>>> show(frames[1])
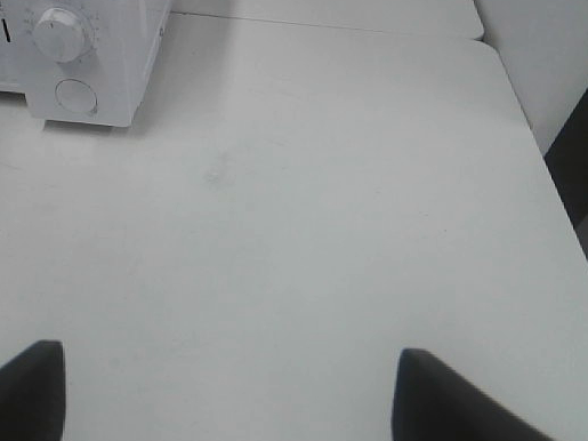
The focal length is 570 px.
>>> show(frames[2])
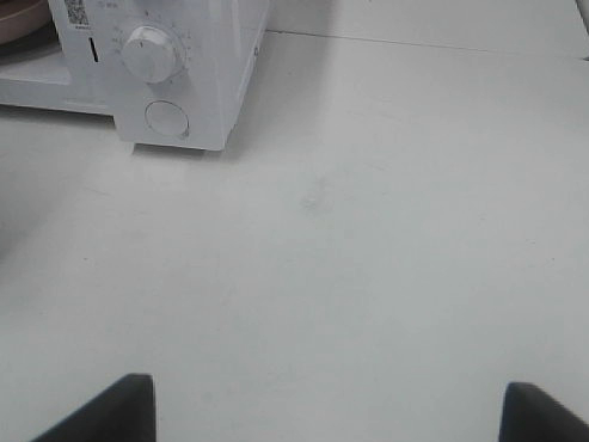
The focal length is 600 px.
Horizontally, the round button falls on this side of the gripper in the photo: left
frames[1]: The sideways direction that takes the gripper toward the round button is left.
